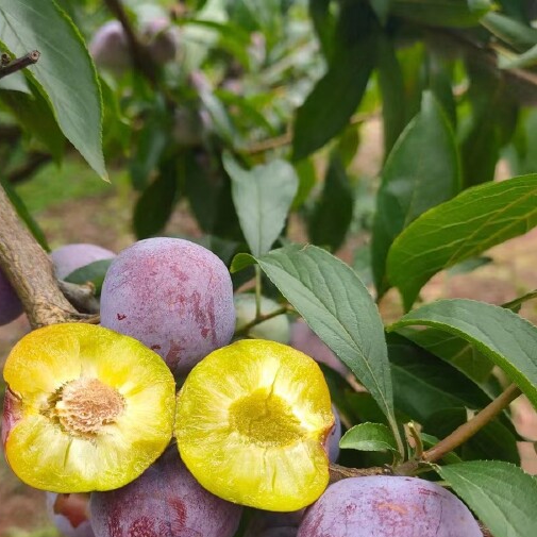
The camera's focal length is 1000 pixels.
Query: I want to know how far the cut plum half near 84,408 is from the camera. I need it in centimeters. No need to be exact.
Result: 29
Query: How far is the green leaf near 414,180 from where the picture was taken? I need it in centimeters. No need to be exact.
Result: 39
Query: what depth is the surface at 384,60 at
I need it in centimeters. No need to be exact.
Result: 49
Query: Checking: how far is the cut plum half near 84,408 from the surface at 17,405? I need it in centimeters. No need to be exact.
Result: 2
